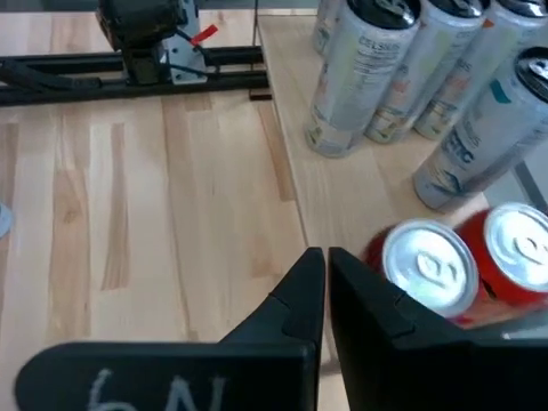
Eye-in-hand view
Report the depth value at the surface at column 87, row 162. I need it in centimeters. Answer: 50.2 cm
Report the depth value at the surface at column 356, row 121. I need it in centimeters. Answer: 31.3 cm
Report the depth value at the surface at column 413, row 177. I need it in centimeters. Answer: 36.5 cm
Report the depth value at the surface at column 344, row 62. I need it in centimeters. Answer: 26.2 cm
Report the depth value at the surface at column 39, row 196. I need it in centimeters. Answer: 47.5 cm
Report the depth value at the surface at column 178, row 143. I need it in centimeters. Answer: 53.0 cm
